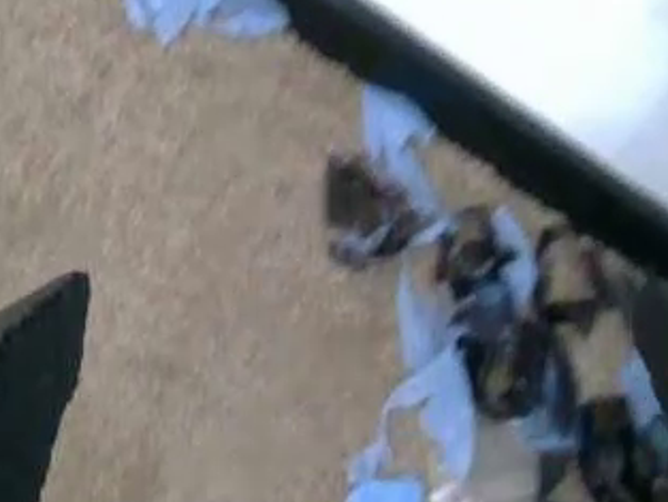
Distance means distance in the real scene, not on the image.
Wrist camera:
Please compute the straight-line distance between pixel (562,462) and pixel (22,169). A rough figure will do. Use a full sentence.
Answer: The segment joining pixel (562,462) and pixel (22,169) has a length of 36cm.
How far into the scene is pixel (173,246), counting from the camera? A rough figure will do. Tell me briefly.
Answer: The range from the camera to pixel (173,246) is 41cm.
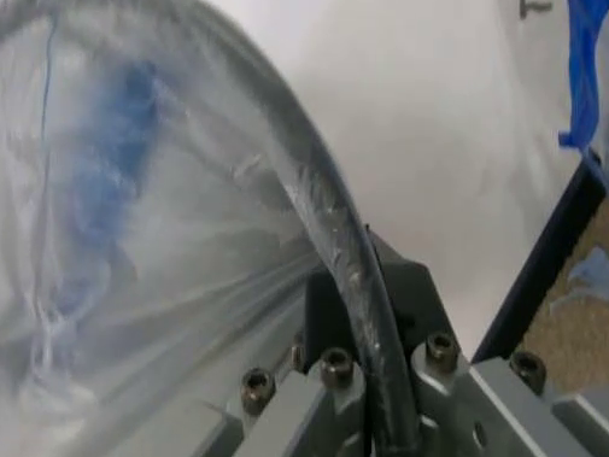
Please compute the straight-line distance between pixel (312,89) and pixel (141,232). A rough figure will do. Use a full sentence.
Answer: The segment joining pixel (312,89) and pixel (141,232) has a length of 22cm.
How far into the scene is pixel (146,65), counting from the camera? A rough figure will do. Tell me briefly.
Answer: The range from the camera to pixel (146,65) is 14cm.
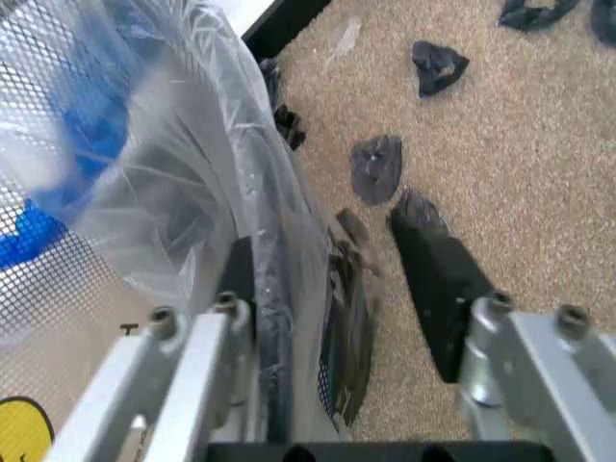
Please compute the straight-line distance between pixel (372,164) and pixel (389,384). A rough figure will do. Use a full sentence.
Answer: The segment joining pixel (372,164) and pixel (389,384) has a length of 16cm.
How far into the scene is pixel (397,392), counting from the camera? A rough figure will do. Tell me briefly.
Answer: The range from the camera to pixel (397,392) is 27cm.
